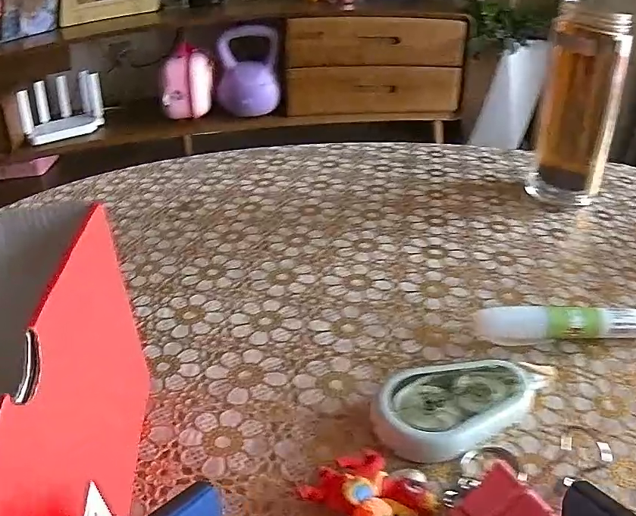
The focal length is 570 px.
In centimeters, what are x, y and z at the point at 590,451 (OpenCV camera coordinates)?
(13.1, 9.1, 23.9)

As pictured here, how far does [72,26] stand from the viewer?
1607 millimetres

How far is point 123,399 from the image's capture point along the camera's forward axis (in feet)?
0.78

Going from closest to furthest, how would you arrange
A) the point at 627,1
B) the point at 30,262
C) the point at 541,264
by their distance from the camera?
the point at 30,262 → the point at 541,264 → the point at 627,1

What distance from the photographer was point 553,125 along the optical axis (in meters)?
0.43

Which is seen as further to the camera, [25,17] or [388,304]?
[25,17]

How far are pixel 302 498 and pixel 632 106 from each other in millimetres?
1713

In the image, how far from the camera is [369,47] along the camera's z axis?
1506 mm

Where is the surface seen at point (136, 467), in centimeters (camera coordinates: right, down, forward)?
(-8.7, 9.3, 24.2)

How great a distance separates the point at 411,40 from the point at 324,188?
46.98 inches

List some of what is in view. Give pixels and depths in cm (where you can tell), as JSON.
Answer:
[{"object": "pale green oval tape dispenser", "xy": [452, 405], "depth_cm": 25.4}, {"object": "green band", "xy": [578, 323]}, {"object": "worktop", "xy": [324, 273], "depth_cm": 37.0}, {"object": "red box", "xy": [73, 379], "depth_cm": 18.6}]

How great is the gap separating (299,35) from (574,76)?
3.938 feet

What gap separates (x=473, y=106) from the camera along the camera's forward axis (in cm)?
168.0

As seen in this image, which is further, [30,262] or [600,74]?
[600,74]

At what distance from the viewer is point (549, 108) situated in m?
0.43

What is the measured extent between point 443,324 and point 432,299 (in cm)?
2.4

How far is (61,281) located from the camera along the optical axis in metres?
0.18

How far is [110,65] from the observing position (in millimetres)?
1740
